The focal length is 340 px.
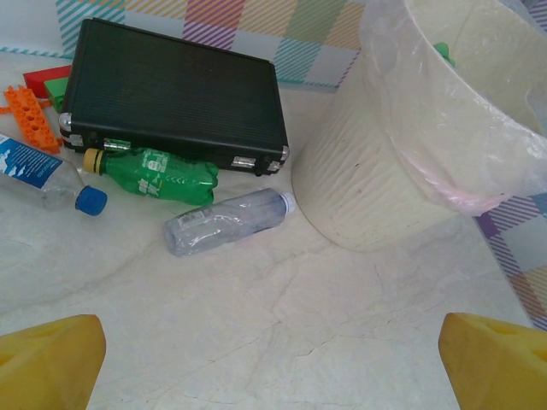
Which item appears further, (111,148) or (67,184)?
(111,148)

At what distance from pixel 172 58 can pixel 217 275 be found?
32.3 cm

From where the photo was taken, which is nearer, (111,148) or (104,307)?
(104,307)

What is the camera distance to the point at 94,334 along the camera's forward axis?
8.8 centimetres

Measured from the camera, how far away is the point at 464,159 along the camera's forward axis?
1.005 ft

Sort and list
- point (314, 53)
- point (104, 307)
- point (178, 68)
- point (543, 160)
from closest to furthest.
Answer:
point (543, 160) < point (104, 307) < point (178, 68) < point (314, 53)

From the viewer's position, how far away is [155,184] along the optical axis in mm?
407

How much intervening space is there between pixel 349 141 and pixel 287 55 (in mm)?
329

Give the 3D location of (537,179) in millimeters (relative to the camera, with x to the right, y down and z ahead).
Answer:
(243, -24, 300)

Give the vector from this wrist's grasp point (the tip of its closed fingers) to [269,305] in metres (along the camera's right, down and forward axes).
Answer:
(0.001, 0.094, 0.343)

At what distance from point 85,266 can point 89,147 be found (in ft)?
0.487

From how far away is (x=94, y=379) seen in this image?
3.43 inches

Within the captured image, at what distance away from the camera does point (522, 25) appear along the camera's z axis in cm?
41.9

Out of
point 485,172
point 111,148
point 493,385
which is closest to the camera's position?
point 493,385

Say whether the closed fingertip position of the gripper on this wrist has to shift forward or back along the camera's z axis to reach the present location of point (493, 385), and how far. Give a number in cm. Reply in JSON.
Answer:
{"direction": "back", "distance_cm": 1.9}

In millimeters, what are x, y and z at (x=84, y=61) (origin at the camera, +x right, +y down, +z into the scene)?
(-241, -190, 434)

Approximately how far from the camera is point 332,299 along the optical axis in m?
0.473

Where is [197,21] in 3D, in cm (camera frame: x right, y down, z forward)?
(-11.3, -29.6, 53.4)

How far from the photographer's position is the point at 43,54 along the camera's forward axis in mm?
507

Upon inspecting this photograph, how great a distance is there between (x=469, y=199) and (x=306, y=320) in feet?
0.804

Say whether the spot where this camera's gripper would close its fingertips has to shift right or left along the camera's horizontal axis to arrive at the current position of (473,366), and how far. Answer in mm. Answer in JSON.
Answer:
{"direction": "right", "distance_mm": 49}

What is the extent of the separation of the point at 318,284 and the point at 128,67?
0.399 m

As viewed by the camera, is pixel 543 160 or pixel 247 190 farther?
pixel 247 190

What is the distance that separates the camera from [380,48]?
12.82 inches

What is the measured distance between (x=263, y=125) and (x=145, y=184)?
0.191 m

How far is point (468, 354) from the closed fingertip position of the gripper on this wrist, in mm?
50

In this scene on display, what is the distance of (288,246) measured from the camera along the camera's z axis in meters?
0.488
